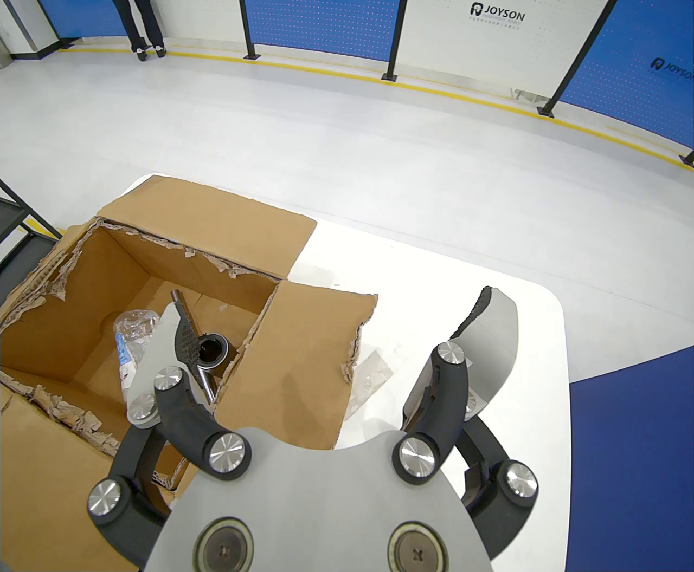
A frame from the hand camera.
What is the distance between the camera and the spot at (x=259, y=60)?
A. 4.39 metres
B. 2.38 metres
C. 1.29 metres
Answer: B
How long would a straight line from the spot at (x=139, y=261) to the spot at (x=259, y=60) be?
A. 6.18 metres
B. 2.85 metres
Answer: B
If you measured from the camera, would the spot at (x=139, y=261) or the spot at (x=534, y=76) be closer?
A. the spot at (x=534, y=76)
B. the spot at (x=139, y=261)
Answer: B
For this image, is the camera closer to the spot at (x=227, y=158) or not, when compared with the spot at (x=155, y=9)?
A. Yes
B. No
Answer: A
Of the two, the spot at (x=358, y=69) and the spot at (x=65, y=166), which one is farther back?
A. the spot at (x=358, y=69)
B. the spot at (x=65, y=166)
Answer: A
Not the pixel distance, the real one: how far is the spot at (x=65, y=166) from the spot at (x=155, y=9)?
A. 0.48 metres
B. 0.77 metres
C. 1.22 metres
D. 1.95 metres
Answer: D
